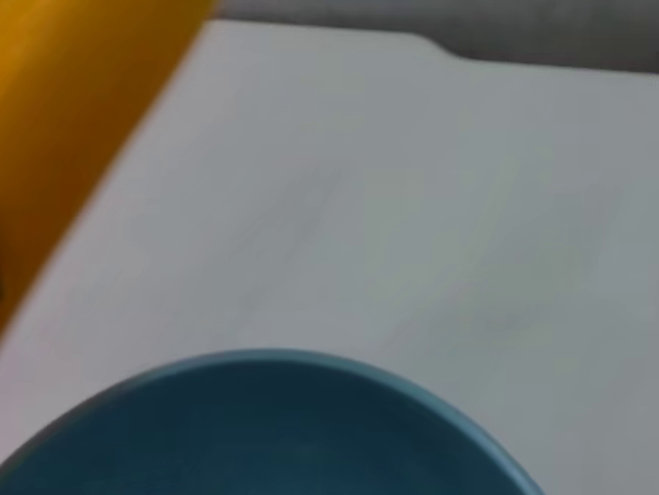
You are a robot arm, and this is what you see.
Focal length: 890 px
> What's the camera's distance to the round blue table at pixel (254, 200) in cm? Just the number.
no round blue table in view
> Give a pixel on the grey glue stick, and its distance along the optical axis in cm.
not visible
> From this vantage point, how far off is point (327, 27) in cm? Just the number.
61.9
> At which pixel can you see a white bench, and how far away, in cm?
(555, 254), 39.3 cm
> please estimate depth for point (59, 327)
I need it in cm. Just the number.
41.8
